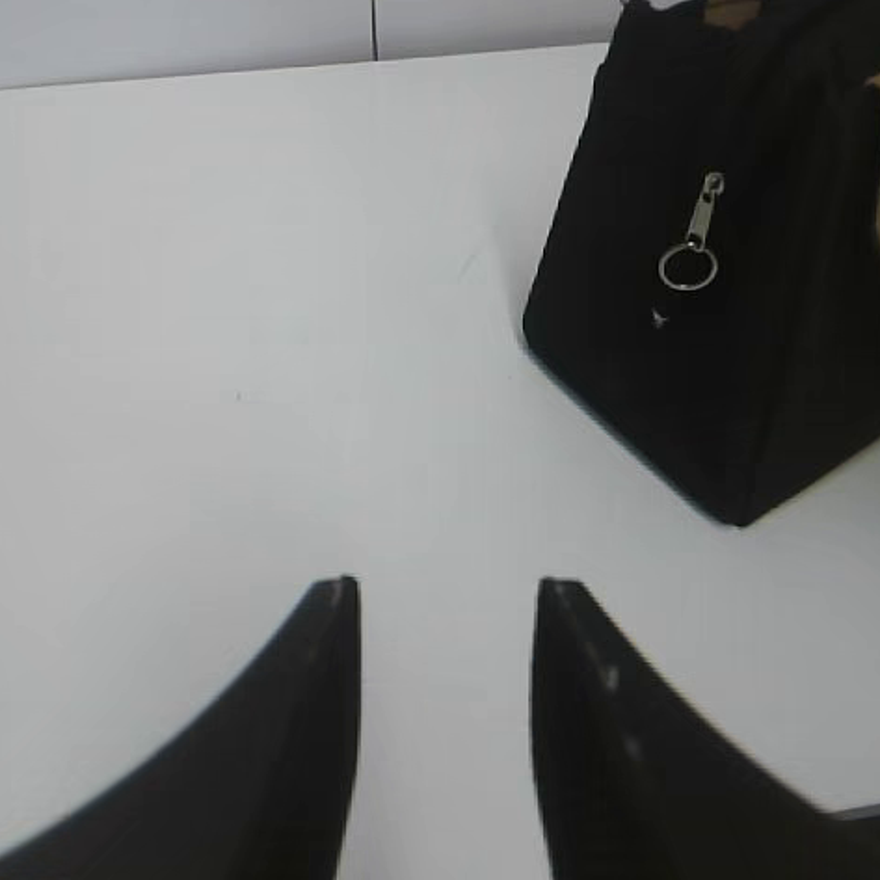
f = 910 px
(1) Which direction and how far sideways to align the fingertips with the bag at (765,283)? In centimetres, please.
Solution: Right: 13.2 centimetres
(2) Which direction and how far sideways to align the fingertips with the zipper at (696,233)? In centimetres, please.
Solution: Right: 10.9 centimetres
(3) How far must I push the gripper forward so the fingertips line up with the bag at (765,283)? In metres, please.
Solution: 0.263 metres
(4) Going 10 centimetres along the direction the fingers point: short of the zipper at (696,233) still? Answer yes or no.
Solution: Yes
